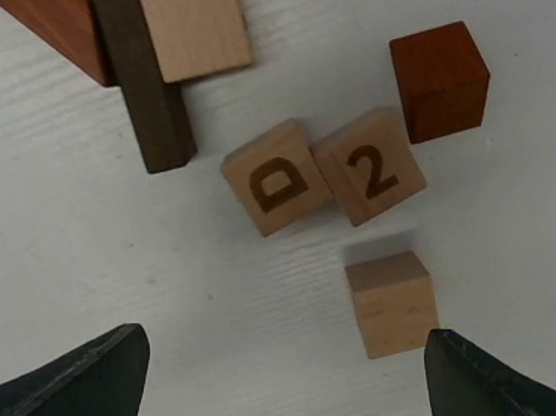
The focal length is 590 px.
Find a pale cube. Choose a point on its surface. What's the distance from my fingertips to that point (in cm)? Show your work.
Where the fingertips would meet: at (285, 339), depth ~ 14.9 cm
Pale cube: at (197, 24), depth ~ 18.5 cm
Ahead = object depth - fingertip depth = 18.5 - 14.9 = 3.6 cm
Right of the fingertips ~ -2.9 cm
Down from the fingertips ~ -9.6 cm
Distance = sqrt(ahead**2 + right**2 + down**2) = sqrt(3.6**2 + (-2.9)**2 + (-9.6)**2) = 10.7 cm
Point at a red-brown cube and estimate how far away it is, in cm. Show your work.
Pixel: (439, 81)
Opposite edges: (430, 30), (456, 133)
Apparent span = sqrt((456 - 430)**2 + (133 - 30)**2) = 106 px
Physical span ~ 3.9 cm
Depth = focal length * physical span / apparent span = 590 * 3.9 / 106 = 21.7 cm
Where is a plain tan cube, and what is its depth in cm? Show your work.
Pixel: (393, 303)
Opposite edges: (383, 256), (406, 350)
Apparent span = sqrt((406 - 383)**2 + (350 - 256)**2) = 97 px
Physical span ~ 4.0 cm
Depth = focal length * physical span / apparent span = 590 * 4.0 / 97 = 24.3 cm
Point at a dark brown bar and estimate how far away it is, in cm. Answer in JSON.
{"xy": [144, 77], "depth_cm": 18.9}
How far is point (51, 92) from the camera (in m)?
0.22
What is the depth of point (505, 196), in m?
0.24
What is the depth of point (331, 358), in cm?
26.0
